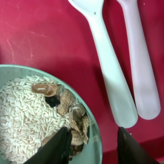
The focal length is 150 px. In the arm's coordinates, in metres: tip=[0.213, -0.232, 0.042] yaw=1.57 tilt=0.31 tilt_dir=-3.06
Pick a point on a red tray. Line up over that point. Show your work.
Red tray: pixel (40, 36)
Where the gripper would land: (94, 109)
Offset right in the picture ≈ -0.051 m
Offset up in the picture ≈ 0.068 m
Picture right, in the arm's axes = (cos(yaw), sin(yaw)) = (cos(1.57), sin(1.57)) = (0.001, 1.000)
Picture up, in the arm's axes = (-sin(yaw), cos(yaw)) = (-1.000, 0.001)
Move = offset right × picture right + offset up × picture up = -0.051 × (0.001, 1.000) + 0.068 × (-1.000, 0.001) = (-0.068, -0.051) m
New position = tip + move = (0.213, -0.232) + (-0.068, -0.051) = (0.145, -0.283) m
Length of the move = √((-0.068)² + (-0.051)²) = 0.085 m
Lined up to begin with (within 0.02 m)? 0.085 ≥ 0.02, so no
